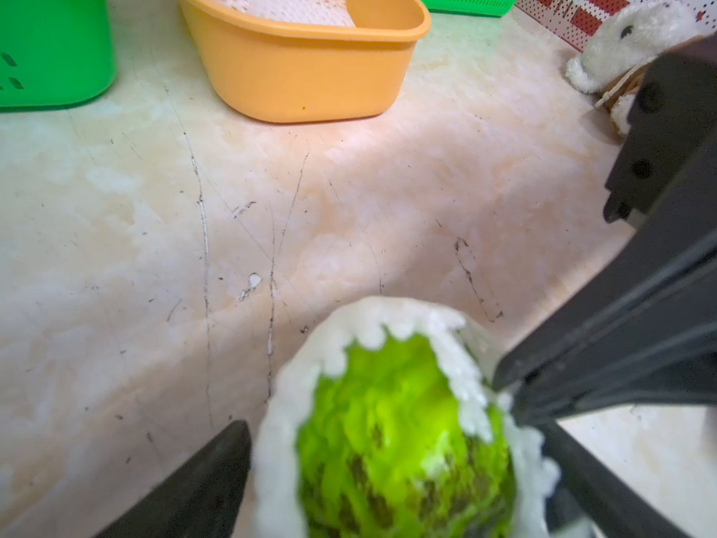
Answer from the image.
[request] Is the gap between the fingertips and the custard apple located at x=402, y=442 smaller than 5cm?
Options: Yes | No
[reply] Yes
